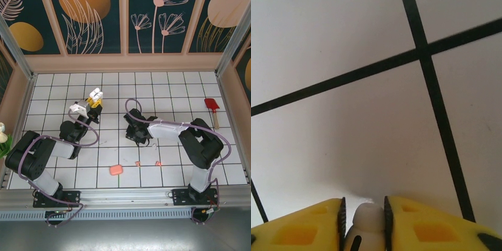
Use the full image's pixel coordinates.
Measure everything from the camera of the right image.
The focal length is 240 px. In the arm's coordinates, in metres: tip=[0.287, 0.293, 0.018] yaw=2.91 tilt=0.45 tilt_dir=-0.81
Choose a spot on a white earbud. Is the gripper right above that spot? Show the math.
White earbud: pixel (366, 242)
Where the gripper would land: (365, 209)
Gap right in the picture ≈ 0.002 m
Gap up in the picture ≈ -0.009 m
Picture right, in the arm's axes = (cos(yaw), sin(yaw)) = (cos(2.91), sin(2.91)) = (-0.973, 0.230)
Picture up, in the arm's axes = (-sin(yaw), cos(yaw)) = (-0.230, -0.973)
Move = gap right × picture right + gap up × picture up = 0.002 × (-0.973, 0.230) + (-0.009) × (-0.230, -0.973) = (0.000, 0.009) m
New position = tip + move = (0.287, 0.293) + (0.000, 0.009) = (0.287, 0.302) m
Distance to move = √(0.000² + 0.009²) = 0.009 m
Lined up (within 0.02 m)? 0.009 < 0.02, so yes
